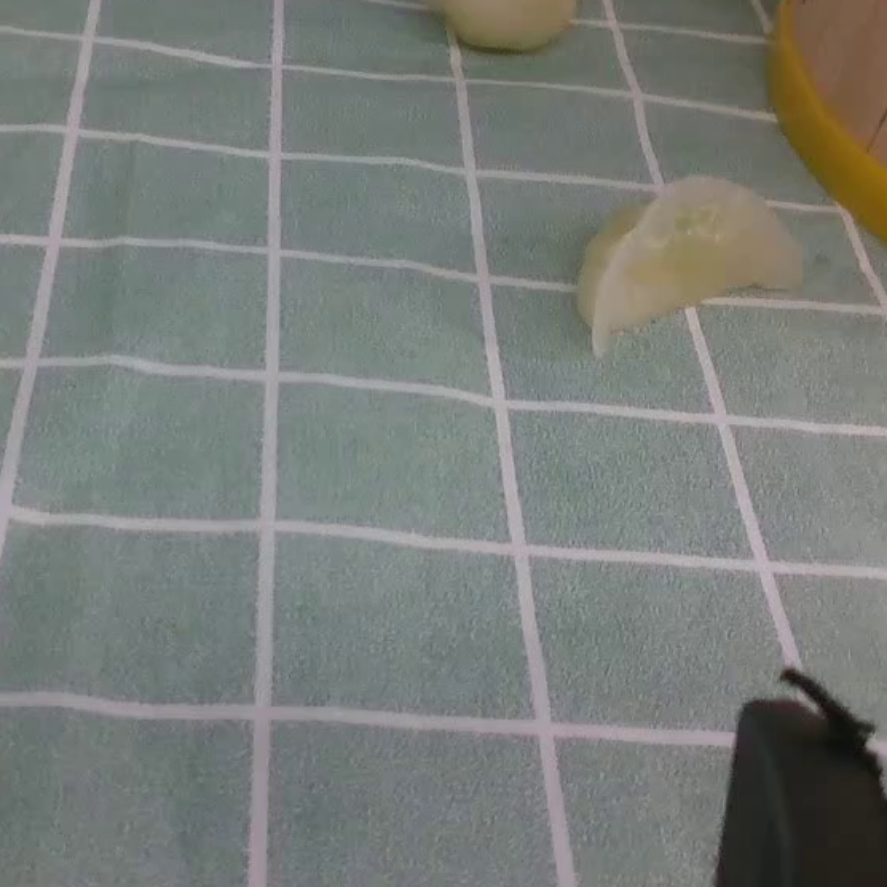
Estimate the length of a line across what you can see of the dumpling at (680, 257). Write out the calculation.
True size ≈ 2.8 cm
Endpoints: (657, 195), (698, 305)
Apparent size = √((698 - 657)² + (305 - 195)²) = 117 px
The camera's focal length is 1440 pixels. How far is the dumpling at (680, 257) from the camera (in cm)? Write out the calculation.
Depth = focal length · true size / apparent size = 1440 · 2.8 / 117 = 34.5 cm
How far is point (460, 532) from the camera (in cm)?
27.1
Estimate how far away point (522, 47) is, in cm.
39.2
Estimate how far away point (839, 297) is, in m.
0.340
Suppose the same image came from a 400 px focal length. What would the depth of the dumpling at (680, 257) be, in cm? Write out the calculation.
Depth = focal length · true size / apparent size = 400 · 2.8 / 117 = 9.6 cm
